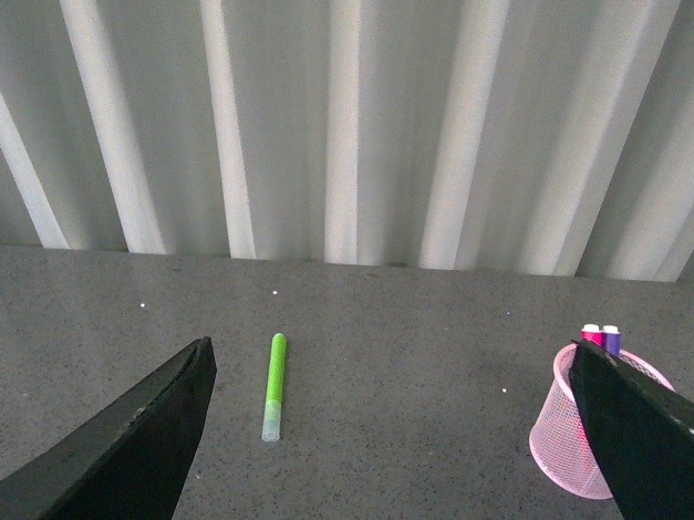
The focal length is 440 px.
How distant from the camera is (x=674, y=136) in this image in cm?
57.1

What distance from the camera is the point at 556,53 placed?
1.778ft

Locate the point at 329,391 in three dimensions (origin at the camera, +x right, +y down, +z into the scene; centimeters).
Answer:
(-1.8, 13.5, 45.4)

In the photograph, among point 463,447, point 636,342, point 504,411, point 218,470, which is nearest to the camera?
point 218,470

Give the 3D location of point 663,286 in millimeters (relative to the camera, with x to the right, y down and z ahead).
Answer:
(478, 39, 658)

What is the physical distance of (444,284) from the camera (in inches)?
24.93

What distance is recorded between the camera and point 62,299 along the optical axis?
57.2 cm

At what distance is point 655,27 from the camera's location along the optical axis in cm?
48.5

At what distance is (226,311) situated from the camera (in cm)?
56.2

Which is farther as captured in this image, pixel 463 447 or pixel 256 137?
pixel 256 137

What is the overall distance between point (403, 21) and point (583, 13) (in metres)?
0.21

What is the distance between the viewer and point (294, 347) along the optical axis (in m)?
0.51

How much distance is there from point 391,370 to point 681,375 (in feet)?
1.09

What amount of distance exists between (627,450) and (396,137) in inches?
21.05

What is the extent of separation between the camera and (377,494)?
36.3cm

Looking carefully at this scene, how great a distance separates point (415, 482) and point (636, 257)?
1.706ft

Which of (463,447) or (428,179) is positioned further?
(428,179)

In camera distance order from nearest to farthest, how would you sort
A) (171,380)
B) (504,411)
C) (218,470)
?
1. (171,380)
2. (218,470)
3. (504,411)

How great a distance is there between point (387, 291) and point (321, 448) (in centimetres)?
26.4

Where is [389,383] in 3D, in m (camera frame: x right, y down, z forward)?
(0.045, 0.131, 0.467)

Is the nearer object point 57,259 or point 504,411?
point 504,411

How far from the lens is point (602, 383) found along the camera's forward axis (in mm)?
87

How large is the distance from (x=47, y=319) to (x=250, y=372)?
27.6cm
